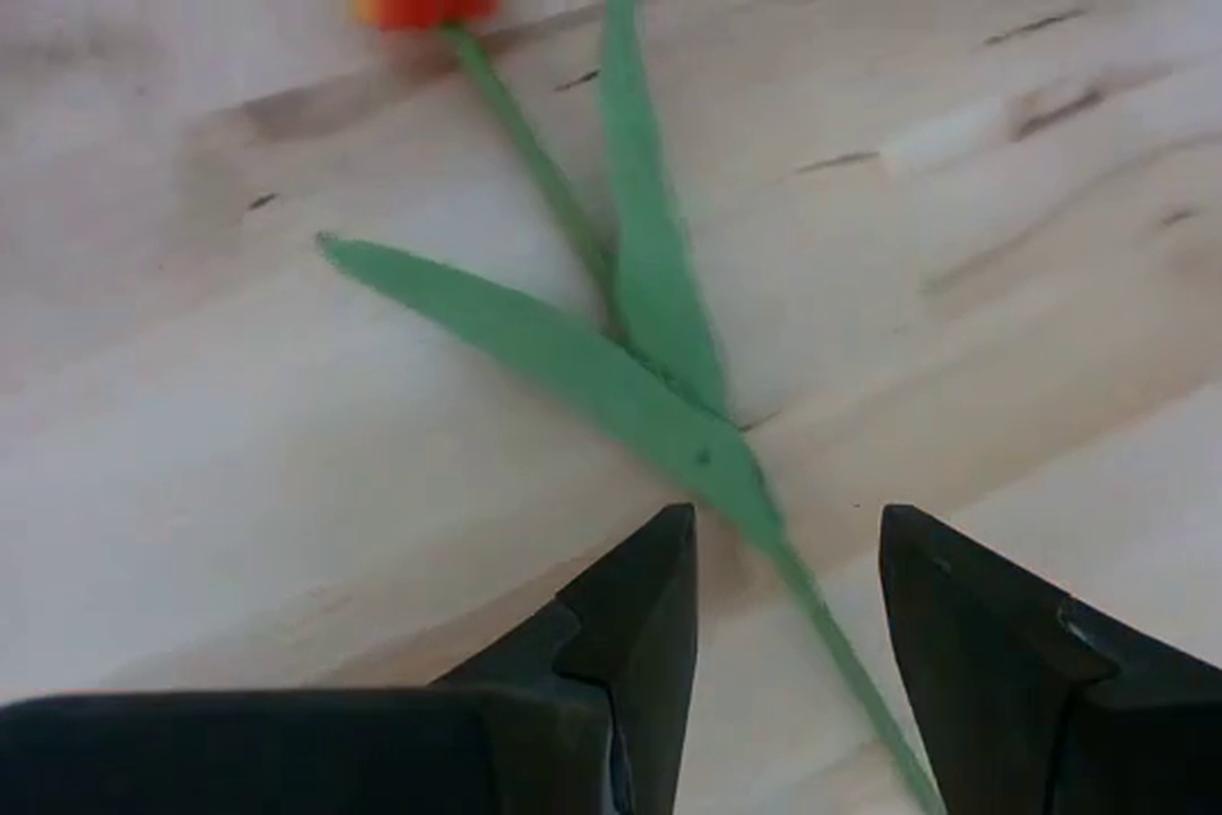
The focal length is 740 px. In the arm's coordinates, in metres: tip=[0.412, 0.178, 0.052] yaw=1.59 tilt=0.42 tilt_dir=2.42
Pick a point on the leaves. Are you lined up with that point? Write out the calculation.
Leaves: at (648, 318)
Spot straight below the gripper: (708, 497)
Gap right in the picture: about -0.013 m
Gap up in the picture: about 0.036 m
Picture right, in the arm's axes = (cos(yaw), sin(yaw)) = (cos(1.59), sin(1.59)) = (-0.019, 1.000)
Picture up, in the arm's axes = (-sin(yaw), cos(yaw)) = (-1.000, -0.019)
Move = gap right * picture right + gap up * picture up = -0.013 * (-0.019, 1.000) + 0.036 * (-1.000, -0.019) = (-0.036, -0.014) m
Goal = tip + move = (0.412, 0.178) + (-0.036, -0.014) = (0.376, 0.164) m
Distance to move = sqrt((-0.036)^2 + (-0.014)^2) = 0.039 m
Lined up (within 0.02 m)? 0.039 >= 0.02, so no
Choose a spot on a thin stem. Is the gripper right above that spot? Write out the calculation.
Thin stem: at (770, 533)
Spot straight below the gripper: (708, 497)
Gap right in the picture: about 0.017 m
Gap up in the picture: about -0.009 m
Picture right, in the arm's axes = (cos(yaw), sin(yaw)) = (cos(1.59), sin(1.59)) = (-0.019, 1.000)
Picture up, in the arm's axes = (-sin(yaw), cos(yaw)) = (-1.000, -0.019)
Move = gap right * picture right + gap up * picture up = 0.017 * (-0.019, 1.000) + (-0.009) * (-1.000, -0.019) = (0.009, 0.017) m
Goal = tip + move = (0.412, 0.178) + (0.009, 0.017) = (0.421, 0.195) m
Distance to move = sqrt(0.009^2 + 0.017^2) = 0.019 m
Lined up (within 0.02 m)? 0.019 < 0.02, so yes
